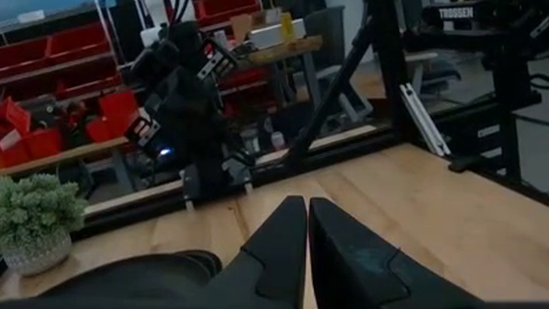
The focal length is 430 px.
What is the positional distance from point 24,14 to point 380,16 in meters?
4.907

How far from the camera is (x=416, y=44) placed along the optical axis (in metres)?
0.997

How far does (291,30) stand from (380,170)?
6.158ft

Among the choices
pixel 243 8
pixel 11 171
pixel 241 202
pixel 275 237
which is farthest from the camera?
pixel 243 8

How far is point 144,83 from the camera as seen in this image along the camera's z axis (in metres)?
0.616

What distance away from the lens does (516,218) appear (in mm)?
486

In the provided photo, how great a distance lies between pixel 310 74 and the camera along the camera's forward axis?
262.8 centimetres

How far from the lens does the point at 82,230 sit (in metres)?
0.759

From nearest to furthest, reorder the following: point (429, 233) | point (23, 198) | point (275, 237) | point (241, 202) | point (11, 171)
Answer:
point (275, 237) → point (429, 233) → point (23, 198) → point (241, 202) → point (11, 171)

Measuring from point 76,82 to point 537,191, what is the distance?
454.3cm

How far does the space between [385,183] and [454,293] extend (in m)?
0.629

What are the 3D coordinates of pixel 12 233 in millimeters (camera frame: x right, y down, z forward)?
(-370, 111, 608)

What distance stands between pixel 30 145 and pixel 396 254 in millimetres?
2445

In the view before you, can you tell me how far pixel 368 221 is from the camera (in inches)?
22.30

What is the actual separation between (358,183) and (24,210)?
49.9 centimetres

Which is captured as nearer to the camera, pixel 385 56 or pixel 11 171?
pixel 385 56

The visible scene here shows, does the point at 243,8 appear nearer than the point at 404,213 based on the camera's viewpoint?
No

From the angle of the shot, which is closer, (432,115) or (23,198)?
(23,198)

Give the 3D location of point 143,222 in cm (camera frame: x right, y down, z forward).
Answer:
(-23.1, 12.0, 76.6)

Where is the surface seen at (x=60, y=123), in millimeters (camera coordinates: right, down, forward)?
(-1127, -162, 2268)

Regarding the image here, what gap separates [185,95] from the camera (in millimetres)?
583

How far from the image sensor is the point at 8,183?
641 millimetres

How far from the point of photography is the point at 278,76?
319.6cm
